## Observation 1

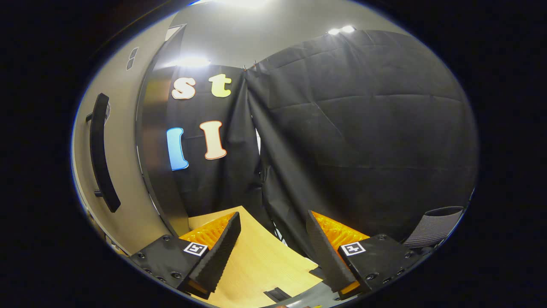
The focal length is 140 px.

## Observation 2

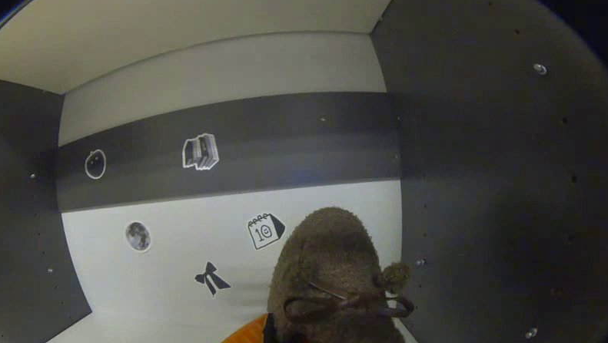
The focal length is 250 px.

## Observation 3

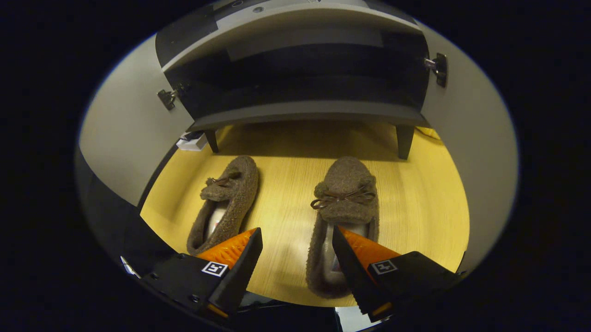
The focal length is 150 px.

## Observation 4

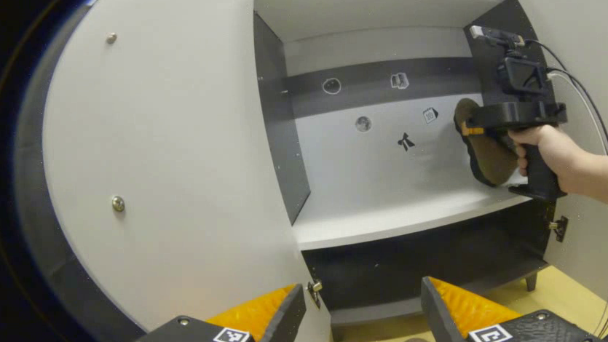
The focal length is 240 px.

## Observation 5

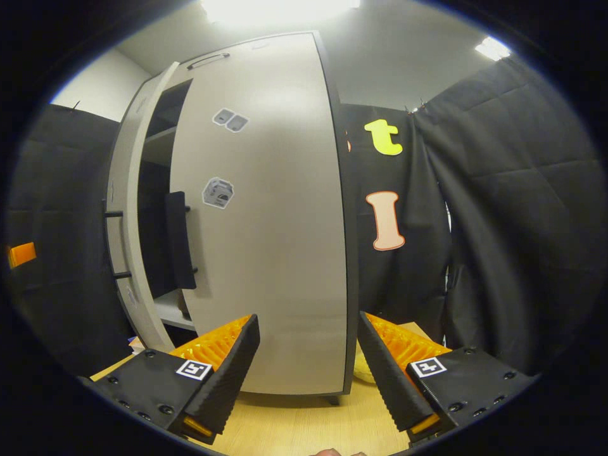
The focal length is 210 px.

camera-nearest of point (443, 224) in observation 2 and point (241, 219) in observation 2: Point (443, 224) in observation 2.
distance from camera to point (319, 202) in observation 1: 70 cm.
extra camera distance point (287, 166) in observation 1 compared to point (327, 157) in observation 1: 20 cm.
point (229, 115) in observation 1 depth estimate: 102 cm.
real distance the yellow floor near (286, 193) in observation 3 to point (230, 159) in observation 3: 19 cm.
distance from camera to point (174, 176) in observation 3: 34 cm.
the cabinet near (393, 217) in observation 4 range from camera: 32 cm.
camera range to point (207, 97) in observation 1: 89 cm.
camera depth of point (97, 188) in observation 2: 25 cm.
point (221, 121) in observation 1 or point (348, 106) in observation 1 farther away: Point (221, 121) in observation 1.
